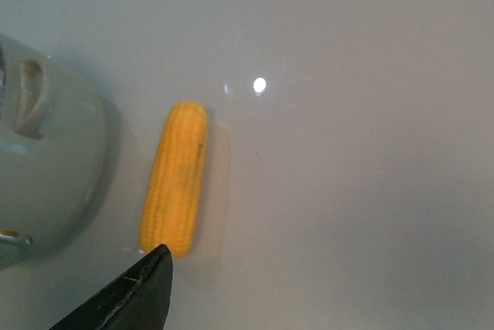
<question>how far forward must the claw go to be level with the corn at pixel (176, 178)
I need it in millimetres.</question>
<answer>249 mm</answer>
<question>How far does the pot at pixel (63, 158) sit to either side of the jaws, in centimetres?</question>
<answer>left: 24 cm</answer>
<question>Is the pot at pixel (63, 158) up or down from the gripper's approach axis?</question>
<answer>down</answer>
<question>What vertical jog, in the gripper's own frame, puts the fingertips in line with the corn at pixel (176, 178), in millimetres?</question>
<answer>down: 125 mm</answer>
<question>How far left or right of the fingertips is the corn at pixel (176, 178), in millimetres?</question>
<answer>left: 129 mm</answer>
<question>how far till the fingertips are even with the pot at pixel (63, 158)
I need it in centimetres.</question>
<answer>27 cm</answer>
